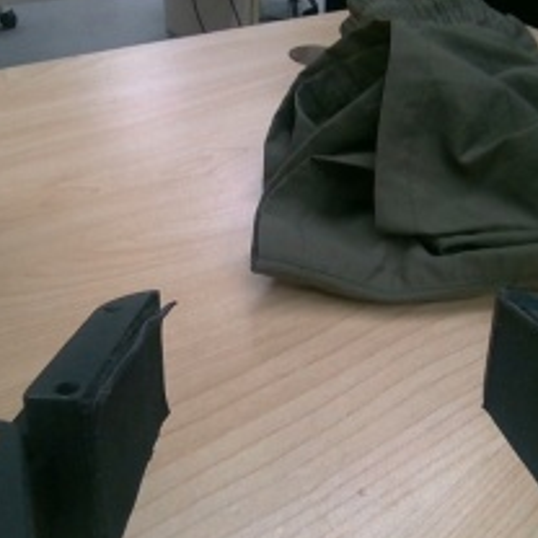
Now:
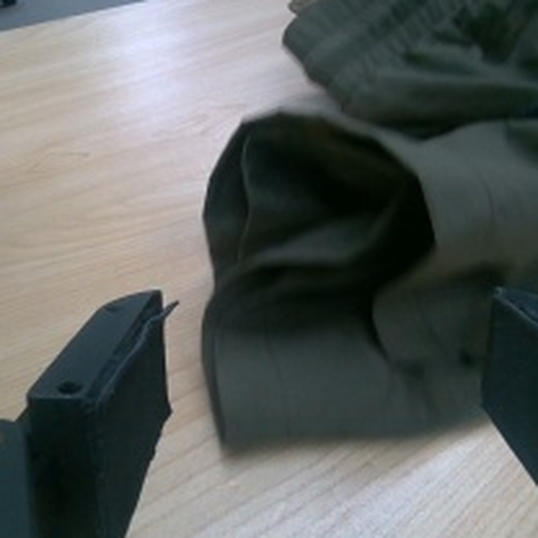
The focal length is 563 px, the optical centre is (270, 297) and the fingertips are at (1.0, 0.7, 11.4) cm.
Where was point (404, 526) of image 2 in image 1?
out of view
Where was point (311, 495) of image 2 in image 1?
[307, 520]
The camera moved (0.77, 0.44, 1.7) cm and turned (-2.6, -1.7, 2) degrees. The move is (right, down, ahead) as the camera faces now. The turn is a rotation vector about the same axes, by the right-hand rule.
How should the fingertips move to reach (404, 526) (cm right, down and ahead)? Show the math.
Match in image 1: out of view, so can't triangulate
Estimated depth ≈ 16.8 cm
Right of the camera = (x - centre x) · depth / focal length = (404 - 270) · 16.8 / 563 = 4.0 cm
Down from the camera = (y - centre y) · depth / focal length = (526 - 297) · 16.8 / 563 = 6.8 cm
Offset = (right, down, depth) - fingertips = (4.0, 6.8, 16.8) - (1.0, 0.7, 11.4) = (3.0, 6.1, 5.4) cm
Would the fingertips close on that exact spot? no
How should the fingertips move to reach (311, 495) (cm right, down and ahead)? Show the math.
Match in image 1: (307, 520)
Lens distortion: small
Corrected for the turn = (307, 520) rotated by (2.6, 1.7, -2) degrees = (330, 490)
Shift in x = 330 - 311 = 19 px
Pixels from centre = 330 - 270 = 60 px
Depth = (focal length · move right - pixels from centre · move ahead) / shift = (563 · 0.77 - 60 · 1.7) / 19 = (433.51 - 102) / 19 = 331.51 / 19 = 17.4 cm
Right of the camera = (x - centre x) · depth / focal length = (311 - 270) · 17.4 / 563 = 1.3 cm
Down from the camera = (y - centre y) · depth / focal length = (495 - 297) · 17.4 / 563 = 6.1 cm
Offset = (right, down, depth) - fingertips = (1.3, 6.1, 17.4) - (1.0, 0.7, 11.4) = (0.3, 5.4, 6.0) cm
Would the fingertips close on that exact spot? no
